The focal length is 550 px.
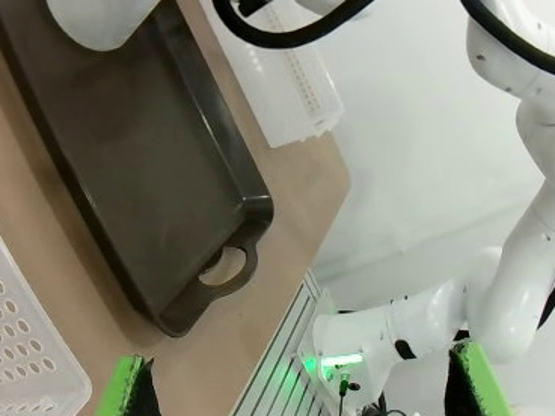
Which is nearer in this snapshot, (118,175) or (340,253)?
(118,175)

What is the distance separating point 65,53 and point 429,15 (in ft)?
4.19

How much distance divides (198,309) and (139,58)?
0.27 meters

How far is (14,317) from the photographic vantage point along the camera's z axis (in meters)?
0.26

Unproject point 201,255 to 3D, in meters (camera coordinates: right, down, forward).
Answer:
(-0.075, 0.047, 0.537)

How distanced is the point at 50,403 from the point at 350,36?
1.47 m

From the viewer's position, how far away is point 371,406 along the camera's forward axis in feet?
3.67

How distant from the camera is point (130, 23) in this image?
463mm

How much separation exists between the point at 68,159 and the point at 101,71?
0.429 feet

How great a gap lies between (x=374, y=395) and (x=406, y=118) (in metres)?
0.89

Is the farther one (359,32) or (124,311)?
(359,32)

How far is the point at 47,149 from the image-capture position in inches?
15.46

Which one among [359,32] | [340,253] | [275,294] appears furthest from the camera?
[340,253]

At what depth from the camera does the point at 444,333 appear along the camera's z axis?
93.7 cm

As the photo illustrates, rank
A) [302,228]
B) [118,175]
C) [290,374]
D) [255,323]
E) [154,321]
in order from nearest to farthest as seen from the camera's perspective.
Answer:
[154,321] → [118,175] → [255,323] → [302,228] → [290,374]

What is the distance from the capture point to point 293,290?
0.70 m

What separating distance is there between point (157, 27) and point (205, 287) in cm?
30.1

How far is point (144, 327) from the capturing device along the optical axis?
0.43 m

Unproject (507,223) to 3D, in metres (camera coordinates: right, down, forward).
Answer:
(0.737, 0.052, 1.652)

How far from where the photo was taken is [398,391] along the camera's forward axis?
174.1 cm

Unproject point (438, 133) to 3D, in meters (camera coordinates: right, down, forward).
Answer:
(0.489, -0.227, 1.609)

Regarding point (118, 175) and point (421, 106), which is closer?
point (118, 175)

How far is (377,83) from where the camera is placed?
62.65 inches
